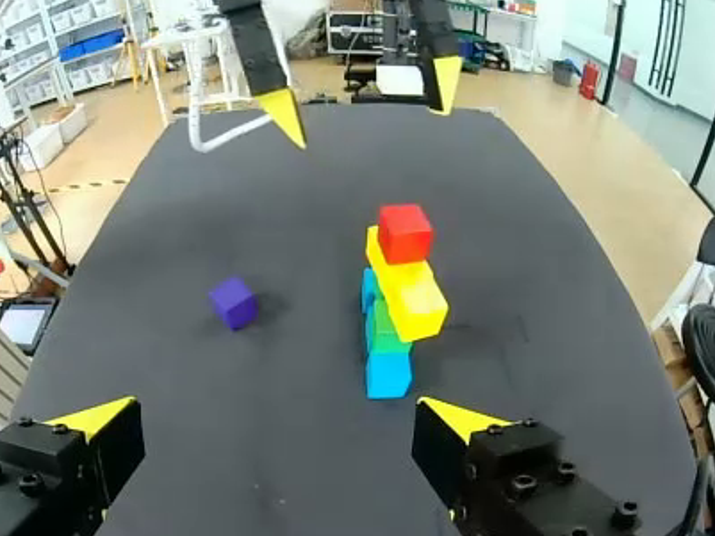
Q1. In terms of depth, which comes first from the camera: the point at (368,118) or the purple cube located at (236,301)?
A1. The closer one is the purple cube located at (236,301).

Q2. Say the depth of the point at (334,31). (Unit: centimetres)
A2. About 316.6 cm from the camera.

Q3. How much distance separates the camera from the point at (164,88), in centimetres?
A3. Estimated at 299.3 cm.

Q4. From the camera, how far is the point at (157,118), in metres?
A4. Roughly 2.479 m from the viewpoint.

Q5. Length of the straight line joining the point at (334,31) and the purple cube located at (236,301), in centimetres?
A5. Roughly 369.2 cm in a straight line.

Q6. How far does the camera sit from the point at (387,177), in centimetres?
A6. It's roughly 51.7 cm from the lens.

